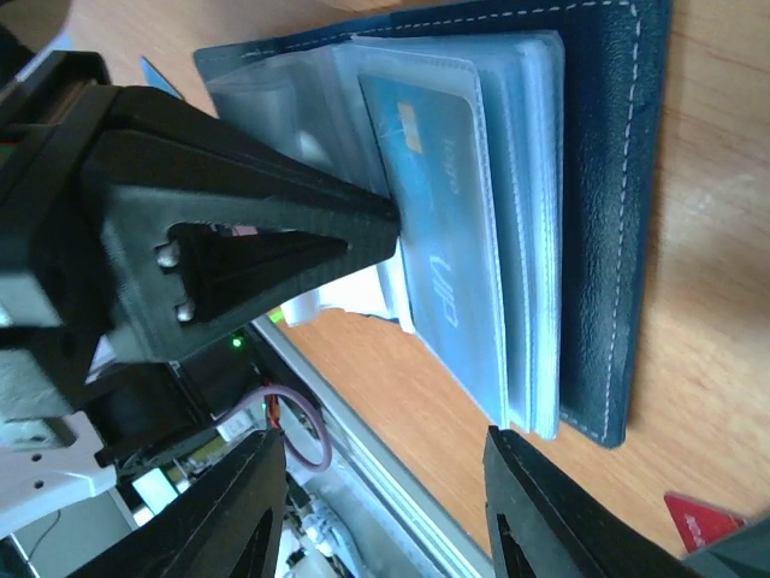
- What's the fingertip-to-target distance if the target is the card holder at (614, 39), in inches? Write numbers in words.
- Three inches
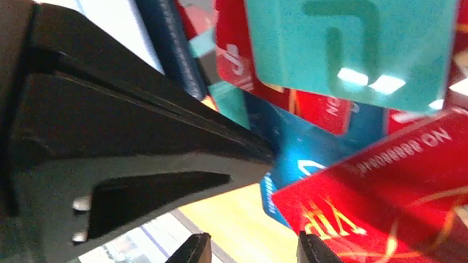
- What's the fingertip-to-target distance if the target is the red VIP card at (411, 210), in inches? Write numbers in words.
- Two inches
